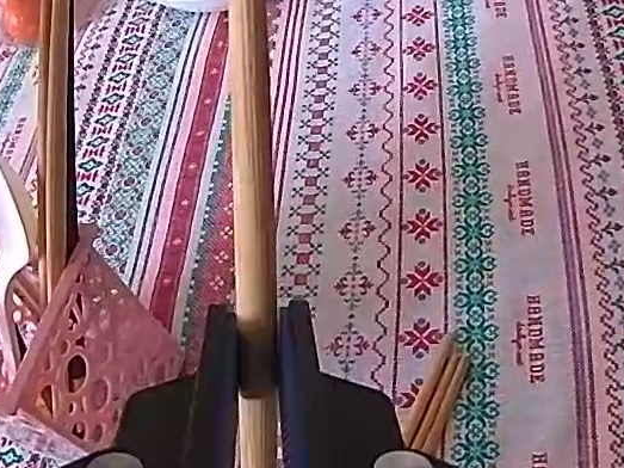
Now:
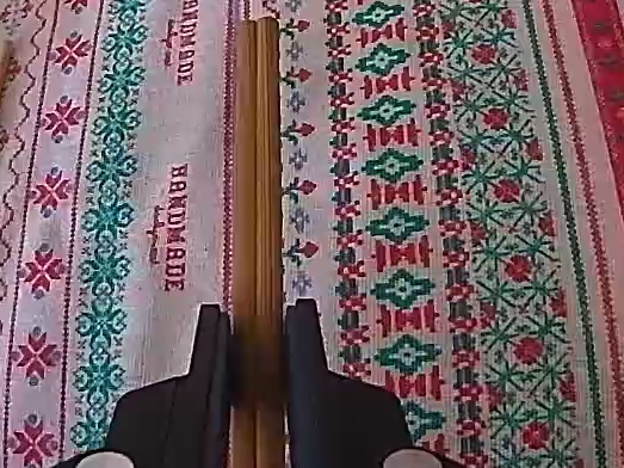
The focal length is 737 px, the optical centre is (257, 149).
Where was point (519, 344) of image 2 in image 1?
out of view
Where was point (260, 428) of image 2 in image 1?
moved
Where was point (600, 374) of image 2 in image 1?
out of view
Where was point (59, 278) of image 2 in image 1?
out of view
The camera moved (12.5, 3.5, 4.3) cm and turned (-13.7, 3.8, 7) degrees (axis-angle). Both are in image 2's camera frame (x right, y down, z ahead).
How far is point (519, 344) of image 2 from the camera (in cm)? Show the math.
Same point in image 1: out of view, so can't triangulate
Estimated depth: about 17.4 cm
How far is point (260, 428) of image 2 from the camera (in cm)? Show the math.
Same point in image 1: it moved, so can't triangulate
Estimated depth: about 11.6 cm
